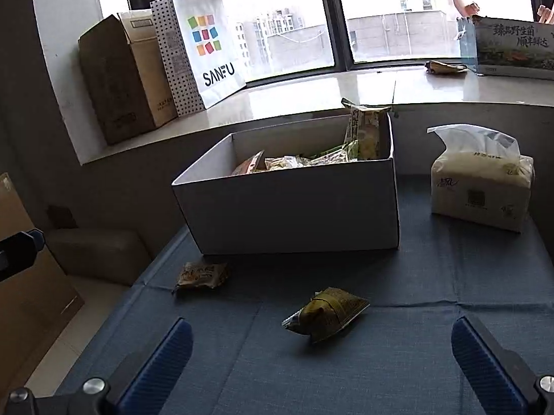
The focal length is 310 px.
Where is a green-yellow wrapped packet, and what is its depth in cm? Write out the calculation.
Position in the image: (327, 314)
Edges: (311, 297), (340, 330)
Size in pixels = √((340 - 311)² + (330 - 297)²) = 44 px
True size ≈ 4.3 cm
Depth = focal length · true size / size in pixels = 310 · 4.3 / 44 = 30.3 cm
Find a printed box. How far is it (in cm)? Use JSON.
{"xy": [520, 47], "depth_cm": 55.9}
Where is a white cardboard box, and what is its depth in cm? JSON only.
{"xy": [294, 208], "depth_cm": 37.1}
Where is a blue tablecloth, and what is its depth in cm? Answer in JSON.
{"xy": [325, 410], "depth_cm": 22.9}
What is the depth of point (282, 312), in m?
0.329
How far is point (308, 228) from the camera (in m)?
0.385
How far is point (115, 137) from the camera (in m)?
0.826
